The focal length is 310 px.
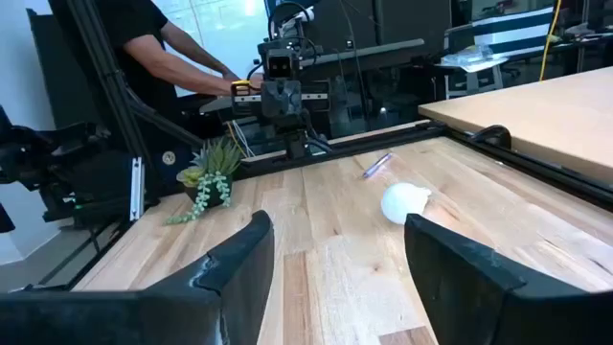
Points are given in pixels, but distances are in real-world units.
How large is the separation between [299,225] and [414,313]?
243 mm

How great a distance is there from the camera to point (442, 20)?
159.2 cm

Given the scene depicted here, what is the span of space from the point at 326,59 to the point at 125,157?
66.4 centimetres

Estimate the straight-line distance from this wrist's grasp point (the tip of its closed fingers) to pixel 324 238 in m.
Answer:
0.350

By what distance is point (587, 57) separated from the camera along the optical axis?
81.12 inches

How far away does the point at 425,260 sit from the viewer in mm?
89

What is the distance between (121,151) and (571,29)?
3018mm

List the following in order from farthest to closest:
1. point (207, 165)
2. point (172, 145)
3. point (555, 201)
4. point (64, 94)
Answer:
point (64, 94)
point (172, 145)
point (207, 165)
point (555, 201)

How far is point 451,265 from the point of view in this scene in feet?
0.247

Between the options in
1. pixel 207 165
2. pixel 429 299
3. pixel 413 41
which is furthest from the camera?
pixel 413 41

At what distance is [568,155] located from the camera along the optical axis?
1.689 feet

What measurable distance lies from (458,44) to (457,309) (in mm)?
2303

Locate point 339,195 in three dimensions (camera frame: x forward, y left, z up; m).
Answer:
(0.573, -0.053, -0.039)

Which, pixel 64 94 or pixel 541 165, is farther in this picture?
pixel 64 94

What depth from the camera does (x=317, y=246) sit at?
0.436 m

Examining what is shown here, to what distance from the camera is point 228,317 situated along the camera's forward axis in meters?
0.064

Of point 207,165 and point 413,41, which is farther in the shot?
point 413,41

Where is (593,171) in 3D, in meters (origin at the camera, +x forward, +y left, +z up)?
(0.474, -0.435, 0.006)

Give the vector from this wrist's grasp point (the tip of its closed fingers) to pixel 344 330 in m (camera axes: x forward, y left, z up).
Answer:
(0.186, -0.022, -0.130)

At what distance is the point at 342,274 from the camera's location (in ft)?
1.211

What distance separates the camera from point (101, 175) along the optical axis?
73.3cm

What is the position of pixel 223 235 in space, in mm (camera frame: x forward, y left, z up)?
(522, 146, -102)

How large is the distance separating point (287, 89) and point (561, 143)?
50.5 cm

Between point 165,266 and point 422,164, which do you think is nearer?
point 165,266

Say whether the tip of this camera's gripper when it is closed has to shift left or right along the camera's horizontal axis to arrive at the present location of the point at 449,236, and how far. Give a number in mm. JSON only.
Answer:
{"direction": "right", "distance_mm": 28}

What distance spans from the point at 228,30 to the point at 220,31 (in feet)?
0.207

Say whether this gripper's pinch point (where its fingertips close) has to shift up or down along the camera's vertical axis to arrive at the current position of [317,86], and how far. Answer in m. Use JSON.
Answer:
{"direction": "up", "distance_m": 0.188}
